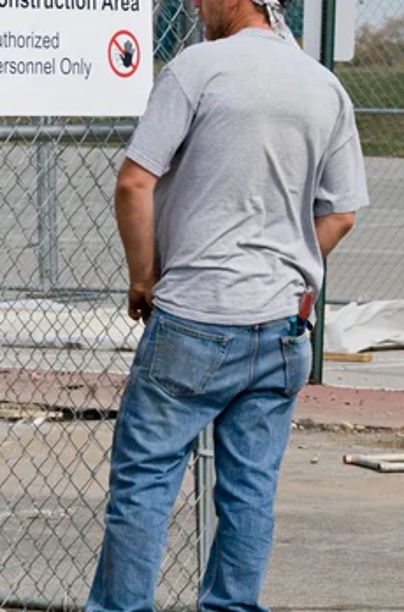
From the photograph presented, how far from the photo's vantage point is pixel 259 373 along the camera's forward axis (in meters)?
10.1

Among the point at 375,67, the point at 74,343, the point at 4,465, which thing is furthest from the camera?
the point at 375,67

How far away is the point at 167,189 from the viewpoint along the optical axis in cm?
1002

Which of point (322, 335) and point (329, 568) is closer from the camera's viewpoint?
point (329, 568)

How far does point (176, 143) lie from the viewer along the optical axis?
972cm

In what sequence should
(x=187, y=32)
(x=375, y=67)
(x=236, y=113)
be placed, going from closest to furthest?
(x=236, y=113) < (x=187, y=32) < (x=375, y=67)

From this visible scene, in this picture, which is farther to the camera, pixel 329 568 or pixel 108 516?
pixel 329 568

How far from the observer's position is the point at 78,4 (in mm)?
10872

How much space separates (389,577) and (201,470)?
1957 millimetres

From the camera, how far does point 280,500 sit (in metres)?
15.6

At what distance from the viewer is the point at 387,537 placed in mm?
14278

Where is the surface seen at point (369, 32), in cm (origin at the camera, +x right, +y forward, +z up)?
(129, 2937, 209)

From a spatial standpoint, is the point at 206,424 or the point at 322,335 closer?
the point at 206,424

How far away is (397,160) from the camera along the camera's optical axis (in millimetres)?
39500

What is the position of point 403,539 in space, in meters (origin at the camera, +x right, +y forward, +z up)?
(0.74, 14.22, -0.86)

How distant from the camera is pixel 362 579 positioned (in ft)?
42.6

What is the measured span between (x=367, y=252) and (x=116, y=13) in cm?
2486

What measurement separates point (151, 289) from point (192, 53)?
0.65m

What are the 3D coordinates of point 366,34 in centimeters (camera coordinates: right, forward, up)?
(126, 2948, 209)

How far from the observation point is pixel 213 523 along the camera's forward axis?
38.0 ft

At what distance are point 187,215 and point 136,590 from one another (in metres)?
0.99

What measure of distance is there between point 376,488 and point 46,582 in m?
3.87

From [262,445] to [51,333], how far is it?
13.4m
